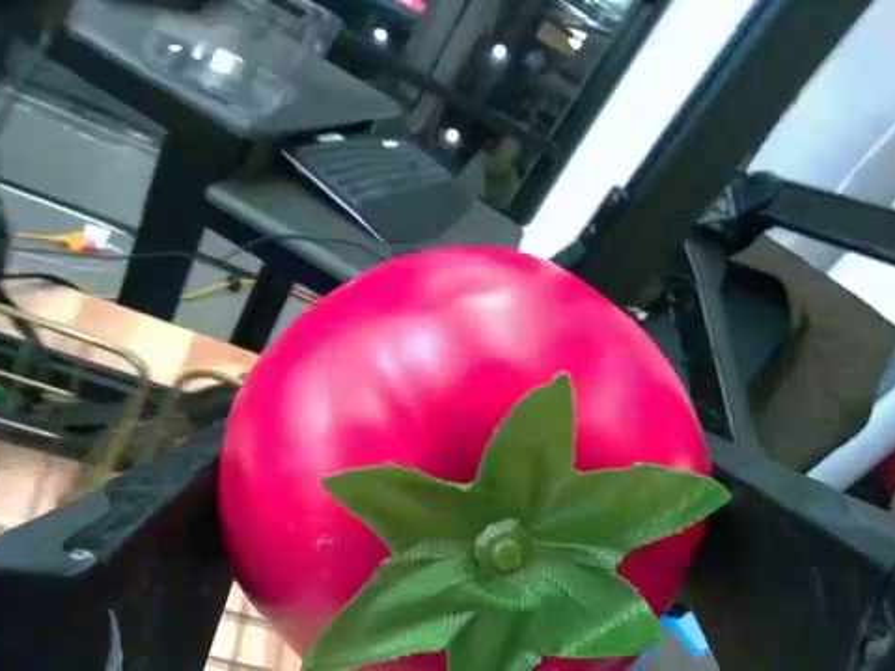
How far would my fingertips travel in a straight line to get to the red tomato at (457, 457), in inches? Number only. 1.6
